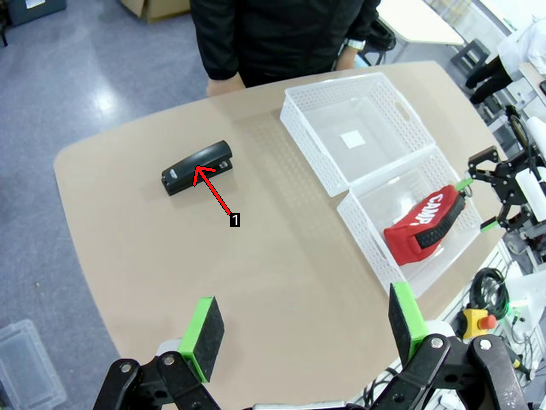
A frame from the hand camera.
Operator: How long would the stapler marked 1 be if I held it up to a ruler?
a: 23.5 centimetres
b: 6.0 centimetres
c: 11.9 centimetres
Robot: c
